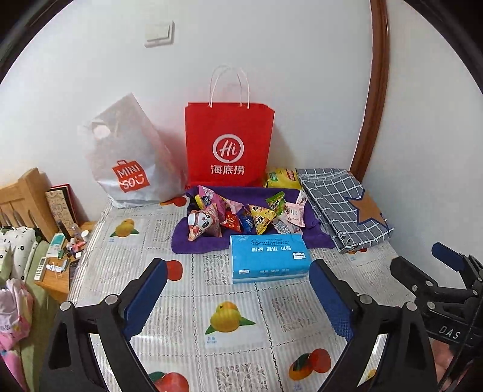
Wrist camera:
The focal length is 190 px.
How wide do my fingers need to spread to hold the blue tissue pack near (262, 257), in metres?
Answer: About 0.092 m
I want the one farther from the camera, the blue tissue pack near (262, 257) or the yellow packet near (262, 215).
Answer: The yellow packet
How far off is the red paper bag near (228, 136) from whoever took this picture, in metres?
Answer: About 0.462 m
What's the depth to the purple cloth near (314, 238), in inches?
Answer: About 16.4 in
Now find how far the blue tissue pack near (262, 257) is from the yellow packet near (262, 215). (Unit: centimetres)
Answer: About 13.9 cm
